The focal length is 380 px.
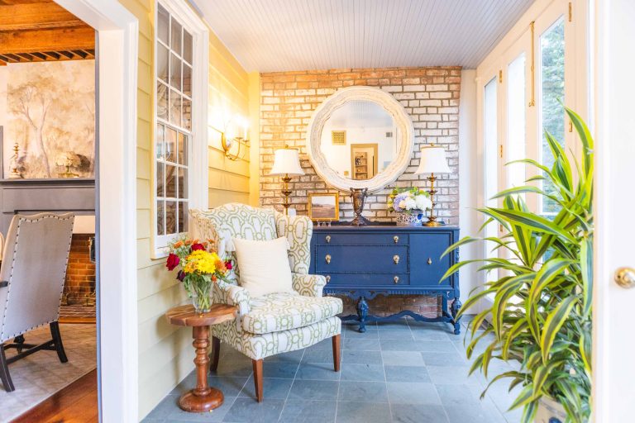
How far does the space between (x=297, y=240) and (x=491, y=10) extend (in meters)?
2.25

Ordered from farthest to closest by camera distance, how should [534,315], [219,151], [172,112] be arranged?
[219,151], [172,112], [534,315]

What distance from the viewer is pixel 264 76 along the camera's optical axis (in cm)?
407

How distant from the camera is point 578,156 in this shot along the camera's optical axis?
213 centimetres

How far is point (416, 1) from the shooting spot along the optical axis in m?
2.65

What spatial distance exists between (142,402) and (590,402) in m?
2.11

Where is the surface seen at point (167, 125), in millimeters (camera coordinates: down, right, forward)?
(-565, -991, 2500)

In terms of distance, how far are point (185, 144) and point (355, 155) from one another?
70.2 inches

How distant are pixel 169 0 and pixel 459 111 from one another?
290cm

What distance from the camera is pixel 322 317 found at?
2.52 m

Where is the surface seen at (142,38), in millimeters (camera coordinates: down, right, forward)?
(-991, -1000, 2166)

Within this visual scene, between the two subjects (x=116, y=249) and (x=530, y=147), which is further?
(x=530, y=147)

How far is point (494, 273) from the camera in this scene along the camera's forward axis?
12.1 ft

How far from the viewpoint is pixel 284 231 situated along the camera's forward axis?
3012 mm

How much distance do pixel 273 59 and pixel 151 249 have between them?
7.59 feet

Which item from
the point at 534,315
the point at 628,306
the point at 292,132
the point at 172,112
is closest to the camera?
the point at 628,306

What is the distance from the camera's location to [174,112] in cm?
260

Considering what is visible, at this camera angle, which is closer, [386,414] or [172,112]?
[386,414]

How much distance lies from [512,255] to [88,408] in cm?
325

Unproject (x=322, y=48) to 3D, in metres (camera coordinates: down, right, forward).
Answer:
(-1.50, 0.04, 3.47)

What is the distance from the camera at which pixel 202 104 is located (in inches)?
115

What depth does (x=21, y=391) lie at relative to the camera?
2424mm

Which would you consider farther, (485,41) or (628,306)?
(485,41)
